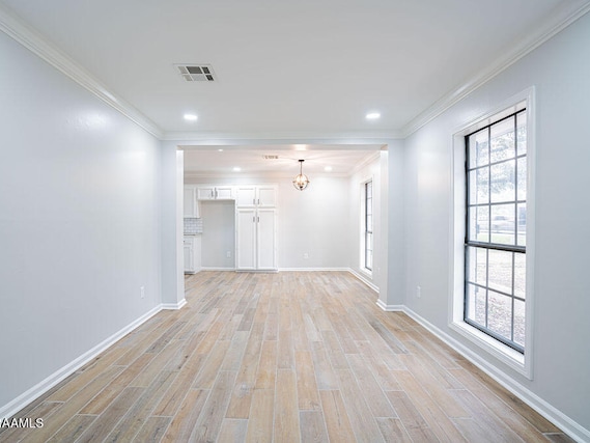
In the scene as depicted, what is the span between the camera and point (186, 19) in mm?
1864

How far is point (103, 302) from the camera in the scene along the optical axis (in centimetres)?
276

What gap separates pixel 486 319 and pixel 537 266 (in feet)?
3.08

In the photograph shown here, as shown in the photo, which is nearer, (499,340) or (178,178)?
(499,340)

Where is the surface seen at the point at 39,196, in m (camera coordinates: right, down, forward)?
(-1.81, -0.18, 2.01)

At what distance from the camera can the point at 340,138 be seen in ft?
14.1

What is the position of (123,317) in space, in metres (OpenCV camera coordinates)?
(-1.88, 1.06, 3.16)

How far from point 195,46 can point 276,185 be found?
5137 mm

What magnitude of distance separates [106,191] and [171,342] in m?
1.66

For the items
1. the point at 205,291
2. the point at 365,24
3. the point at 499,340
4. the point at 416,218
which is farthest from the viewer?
the point at 205,291

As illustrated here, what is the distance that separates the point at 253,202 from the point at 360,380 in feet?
17.6

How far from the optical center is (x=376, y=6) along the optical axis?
180 centimetres

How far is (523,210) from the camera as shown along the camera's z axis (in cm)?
235

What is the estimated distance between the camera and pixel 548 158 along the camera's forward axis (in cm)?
198

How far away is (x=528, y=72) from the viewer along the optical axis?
2142 mm

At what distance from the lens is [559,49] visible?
191cm

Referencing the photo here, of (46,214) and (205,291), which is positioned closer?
(46,214)

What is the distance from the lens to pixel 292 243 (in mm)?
7588

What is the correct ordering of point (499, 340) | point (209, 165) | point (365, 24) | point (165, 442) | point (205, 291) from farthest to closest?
1. point (209, 165)
2. point (205, 291)
3. point (499, 340)
4. point (365, 24)
5. point (165, 442)

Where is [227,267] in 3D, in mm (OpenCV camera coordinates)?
(-1784, 1194, 7678)

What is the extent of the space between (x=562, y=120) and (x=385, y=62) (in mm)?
1250

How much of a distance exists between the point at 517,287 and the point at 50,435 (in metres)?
3.31

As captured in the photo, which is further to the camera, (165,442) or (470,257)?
(470,257)
